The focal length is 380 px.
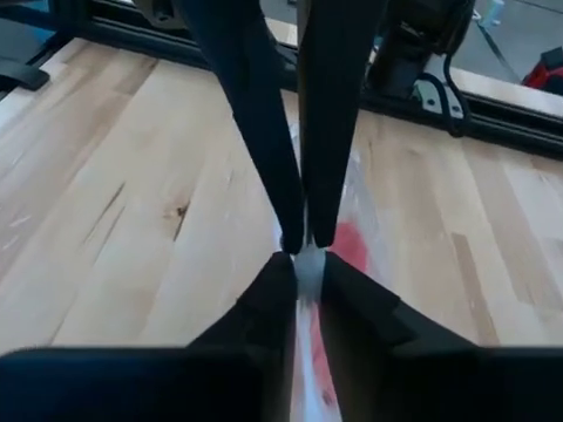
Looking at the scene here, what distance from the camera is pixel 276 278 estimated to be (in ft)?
0.281

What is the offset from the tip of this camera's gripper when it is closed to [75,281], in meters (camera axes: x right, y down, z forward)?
(-0.133, 0.026, 0.118)

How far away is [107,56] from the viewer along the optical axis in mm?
395

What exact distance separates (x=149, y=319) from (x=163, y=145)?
15.8 centimetres

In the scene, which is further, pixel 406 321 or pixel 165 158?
pixel 165 158

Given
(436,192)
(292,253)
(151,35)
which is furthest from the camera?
(151,35)

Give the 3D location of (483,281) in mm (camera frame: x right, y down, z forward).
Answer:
(159, 56, 303)

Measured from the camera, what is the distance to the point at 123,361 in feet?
0.112

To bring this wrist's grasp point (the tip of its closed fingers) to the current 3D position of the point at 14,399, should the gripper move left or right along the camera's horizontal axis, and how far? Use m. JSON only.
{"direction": "left", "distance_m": 0.032}

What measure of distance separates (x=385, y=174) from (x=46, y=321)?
0.296m

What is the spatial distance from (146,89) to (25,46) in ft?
0.438

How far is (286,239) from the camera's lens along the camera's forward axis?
0.094 m

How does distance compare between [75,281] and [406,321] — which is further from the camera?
[75,281]

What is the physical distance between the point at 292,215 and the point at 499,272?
0.286 metres

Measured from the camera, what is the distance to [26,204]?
0.255m

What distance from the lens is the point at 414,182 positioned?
0.368m

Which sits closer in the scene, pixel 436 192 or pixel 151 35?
pixel 436 192

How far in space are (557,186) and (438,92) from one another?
0.538 ft

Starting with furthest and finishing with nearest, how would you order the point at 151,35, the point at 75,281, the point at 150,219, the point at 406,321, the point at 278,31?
the point at 278,31
the point at 151,35
the point at 150,219
the point at 75,281
the point at 406,321

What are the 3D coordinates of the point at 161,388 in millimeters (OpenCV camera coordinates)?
(-11, 16, 34)

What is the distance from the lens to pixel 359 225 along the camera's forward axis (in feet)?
1.030

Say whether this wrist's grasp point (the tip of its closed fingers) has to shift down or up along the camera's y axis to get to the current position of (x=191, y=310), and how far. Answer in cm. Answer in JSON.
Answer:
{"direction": "down", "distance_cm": 4.3}

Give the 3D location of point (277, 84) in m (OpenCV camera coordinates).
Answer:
(-0.001, -0.027, 0.080)

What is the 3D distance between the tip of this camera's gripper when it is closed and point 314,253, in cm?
1.6

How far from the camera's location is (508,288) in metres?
0.303

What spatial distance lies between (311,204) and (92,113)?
0.311 meters

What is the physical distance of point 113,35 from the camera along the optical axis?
40.5cm
